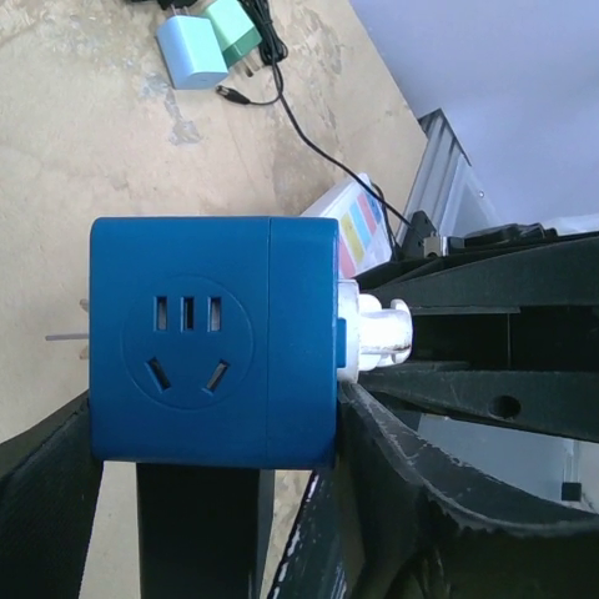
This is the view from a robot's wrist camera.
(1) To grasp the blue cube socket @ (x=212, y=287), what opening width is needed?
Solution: Approximately 6 centimeters.
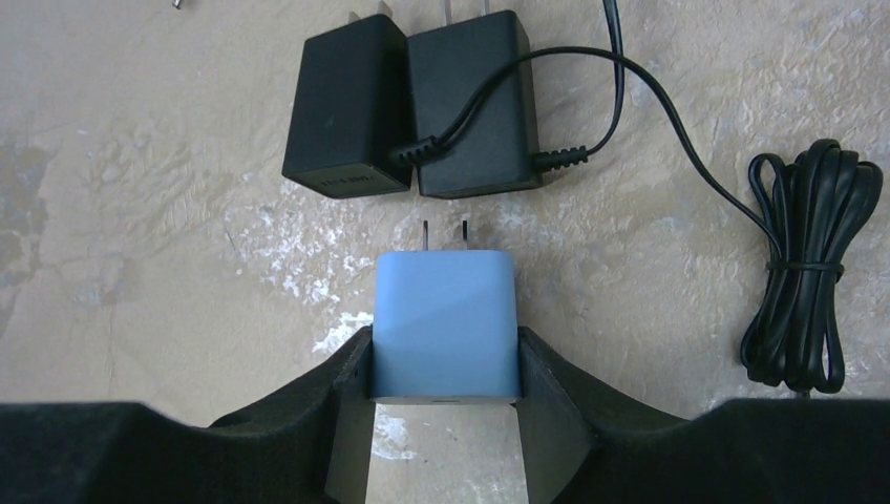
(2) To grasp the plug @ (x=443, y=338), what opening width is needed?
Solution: Approximately 4 centimeters.
